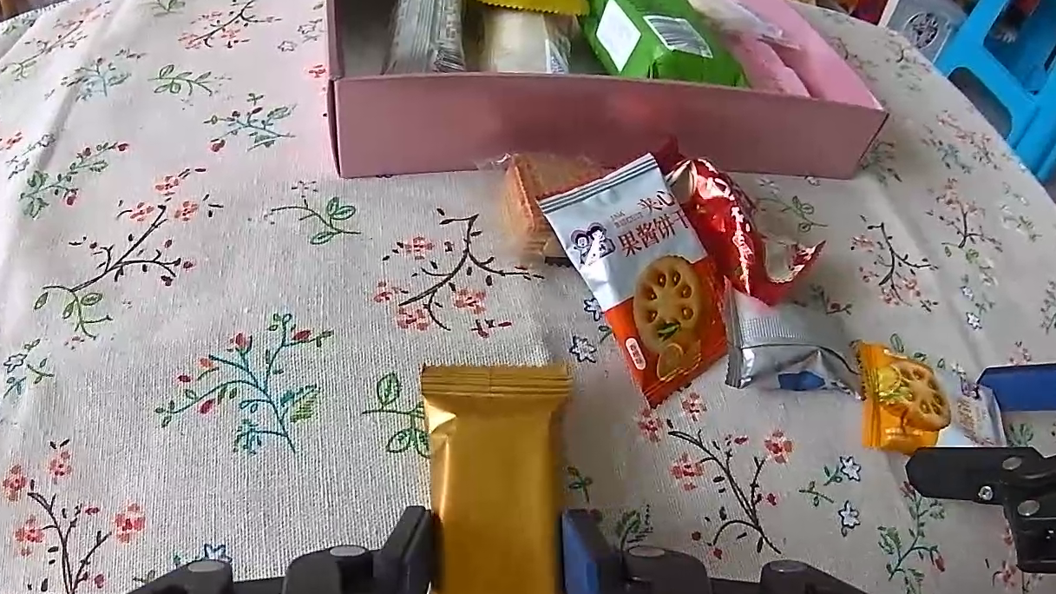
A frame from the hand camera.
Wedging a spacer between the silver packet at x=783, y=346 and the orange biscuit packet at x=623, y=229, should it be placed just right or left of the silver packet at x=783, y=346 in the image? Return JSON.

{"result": "left"}

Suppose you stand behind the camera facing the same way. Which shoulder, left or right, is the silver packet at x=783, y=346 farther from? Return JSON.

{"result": "left"}

